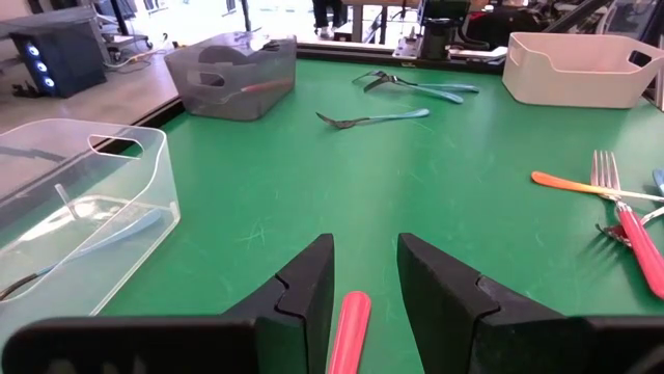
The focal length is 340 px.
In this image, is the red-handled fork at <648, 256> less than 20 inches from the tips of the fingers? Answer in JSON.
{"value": true}
